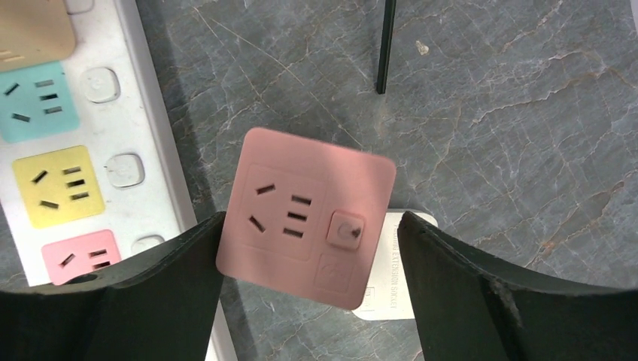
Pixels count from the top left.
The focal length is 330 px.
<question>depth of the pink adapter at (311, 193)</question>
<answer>0.121 meters</answer>
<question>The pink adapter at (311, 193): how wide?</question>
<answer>0.057 meters</answer>
